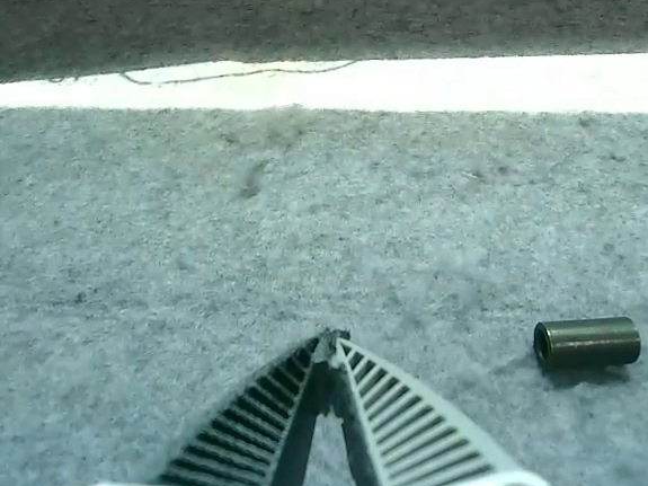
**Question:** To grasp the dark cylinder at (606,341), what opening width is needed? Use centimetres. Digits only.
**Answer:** 1.7

